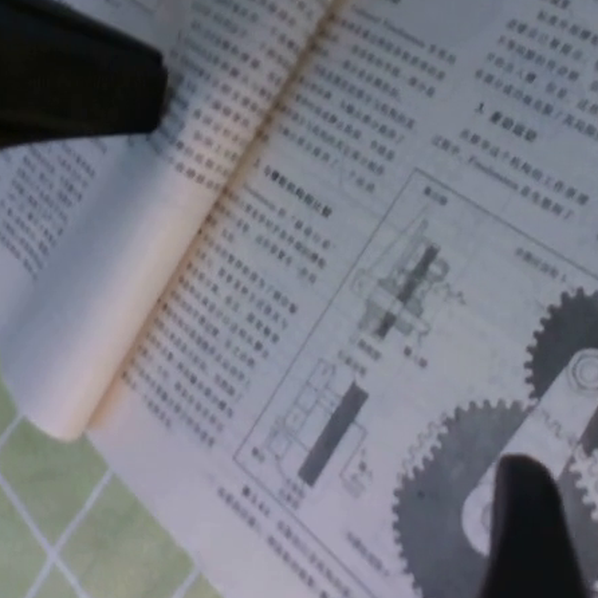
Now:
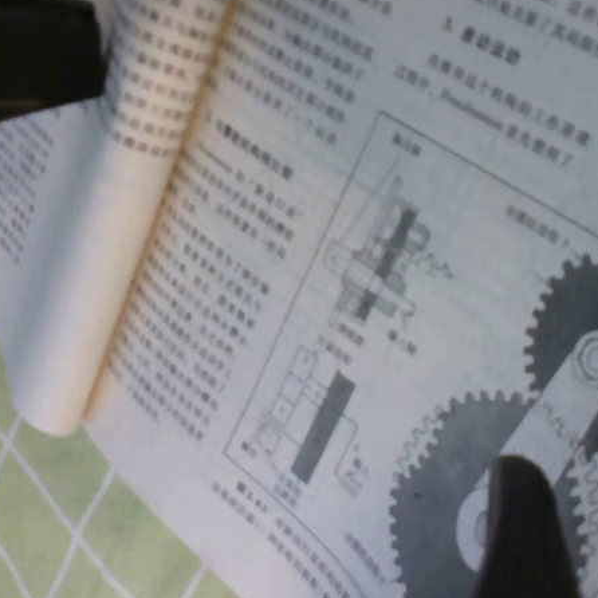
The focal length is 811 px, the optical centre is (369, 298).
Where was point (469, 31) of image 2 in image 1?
[497, 115]
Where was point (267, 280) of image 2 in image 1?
[296, 301]
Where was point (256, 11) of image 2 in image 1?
[315, 83]
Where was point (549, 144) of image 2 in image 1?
[554, 202]
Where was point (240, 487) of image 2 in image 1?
[245, 491]
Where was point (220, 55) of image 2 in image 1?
[275, 115]
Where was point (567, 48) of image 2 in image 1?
[575, 133]
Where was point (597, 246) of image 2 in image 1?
[589, 281]
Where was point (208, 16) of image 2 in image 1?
[276, 81]
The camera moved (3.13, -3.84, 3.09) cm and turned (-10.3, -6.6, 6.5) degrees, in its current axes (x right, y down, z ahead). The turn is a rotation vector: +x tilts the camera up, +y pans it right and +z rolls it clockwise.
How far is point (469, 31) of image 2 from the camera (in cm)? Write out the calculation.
Match in image 1: (497, 115)
Lens distortion: small
With the camera's turn undone = (497, 115) rotated by (10.3, 6.6, -6.5) degrees = (574, -74)
Parallax in x = 574 - 469 = 105 px
Pixels from centre = 574 - 369 = 205 px
Depth = (focal length * move right - pixels from centre * move ahead) / parallax = (811 * 3.13 - 205 * 3.09) / 105 = (2538.43 - 633.45) / 105 = 1904.98 / 105 = 18.1 cm
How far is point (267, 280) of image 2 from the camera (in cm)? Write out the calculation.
Match in image 1: (296, 301)
Lens distortion: small
With the camera's turn undone = (296, 301) rotated by (10.3, 6.6, -6.5) degrees = (382, 157)
Parallax in y = 157 - 280 = -123 px
Pixels from centre = 157 - 298 = -141 px
Depth = (focal length * move down - pixels from centre * move ahead) / parallax = (811 * (-3.84) - (-141) * 3.09) / (-123) = (-3114.24 - (-435.69)) / (-123) = -2678.55 / (-123) = 21.8 cm
